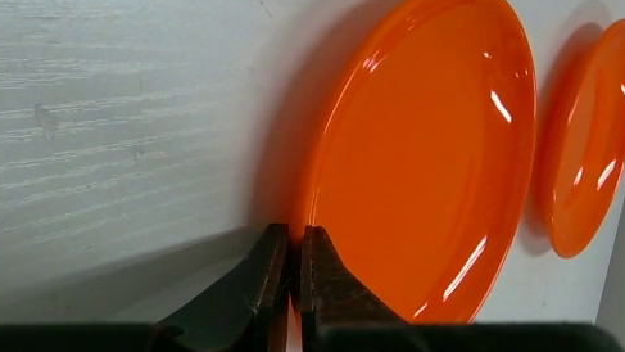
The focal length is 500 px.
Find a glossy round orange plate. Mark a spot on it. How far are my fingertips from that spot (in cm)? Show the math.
Where the fingertips would meet: at (295, 234), depth ≈ 14.9 cm
Glossy round orange plate: at (596, 104), depth ≈ 31.9 cm
Forward = object depth - fingertip depth = 31.9 - 14.9 = 17.0 cm
Right of the fingertips ≈ 18.5 cm
Down from the fingertips ≈ -6.4 cm
Distance = √(forward² + right² + down²) = √(17.0² + 18.5² + (-6.4)²) = 25.9 cm
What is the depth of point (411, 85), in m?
0.166
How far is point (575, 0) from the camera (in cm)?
26.6
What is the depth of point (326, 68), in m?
0.143
